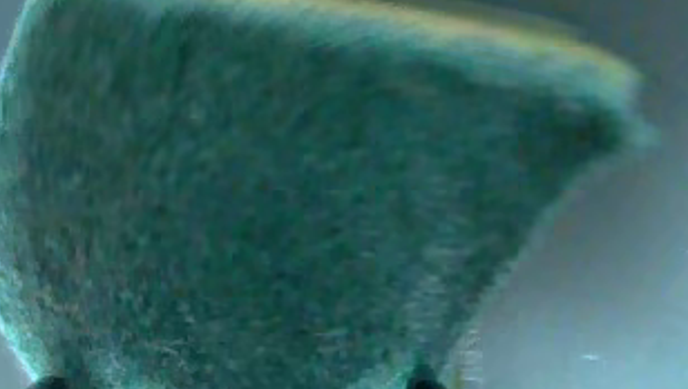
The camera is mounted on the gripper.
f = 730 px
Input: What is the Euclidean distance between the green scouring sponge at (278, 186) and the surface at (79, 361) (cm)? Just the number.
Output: 3.4
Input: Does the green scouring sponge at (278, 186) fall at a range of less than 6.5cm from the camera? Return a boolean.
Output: False
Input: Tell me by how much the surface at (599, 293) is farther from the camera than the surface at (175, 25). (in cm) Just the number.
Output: 3.6
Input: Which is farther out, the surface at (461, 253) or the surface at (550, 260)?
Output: surface at (550, 260)
